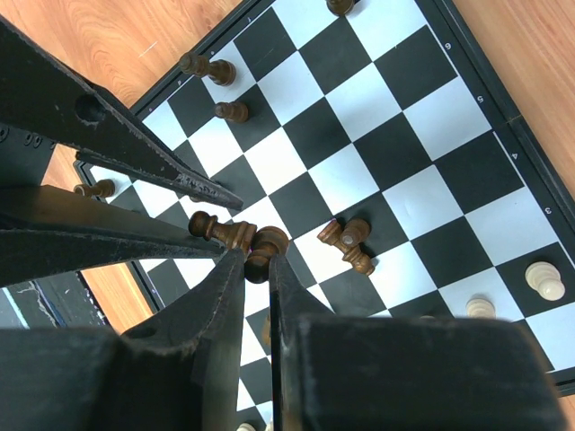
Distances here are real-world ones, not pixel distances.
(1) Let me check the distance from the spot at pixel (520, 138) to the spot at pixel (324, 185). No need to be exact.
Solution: Measured point to point, the spot at pixel (520, 138) and the spot at pixel (324, 185) are 12 centimeters apart.
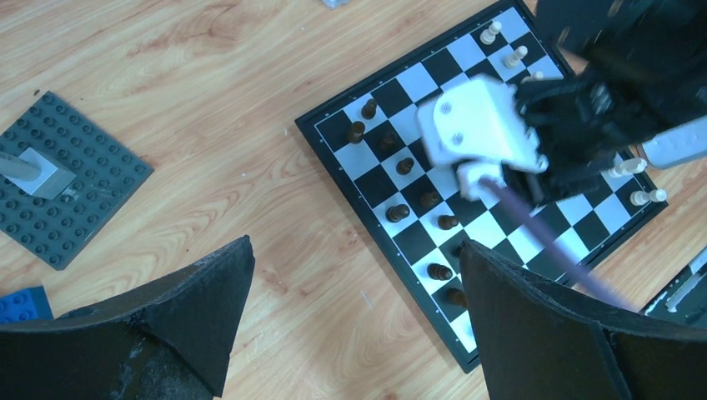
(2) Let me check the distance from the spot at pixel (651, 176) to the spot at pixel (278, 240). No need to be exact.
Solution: Measured point to point, the spot at pixel (651, 176) and the spot at pixel (278, 240) are 46 centimeters apart.
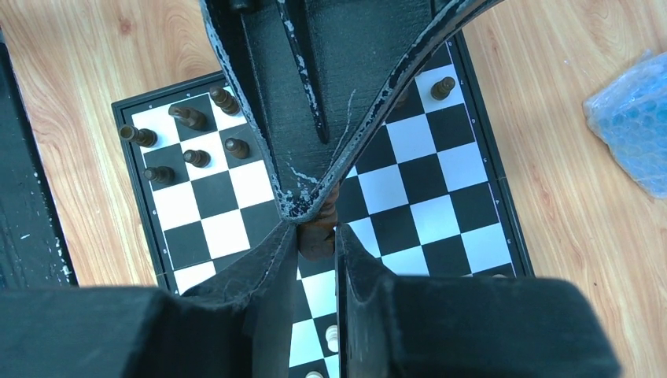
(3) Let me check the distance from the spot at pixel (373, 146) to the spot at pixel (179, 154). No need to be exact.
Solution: Measured point to point, the spot at pixel (373, 146) and the spot at pixel (179, 154) are 17 centimeters apart.
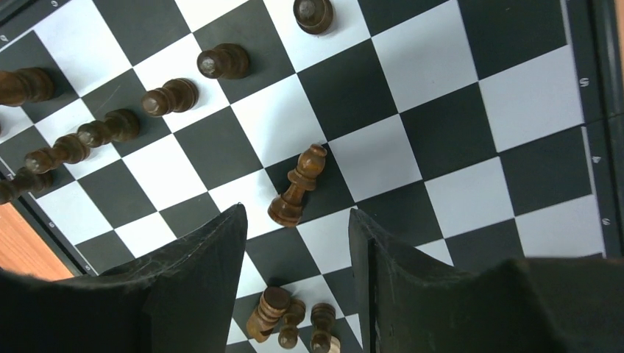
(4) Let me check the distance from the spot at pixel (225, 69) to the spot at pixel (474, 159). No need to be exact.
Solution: Measured point to point, the spot at pixel (225, 69) and the spot at pixel (474, 159) are 12 centimeters apart.
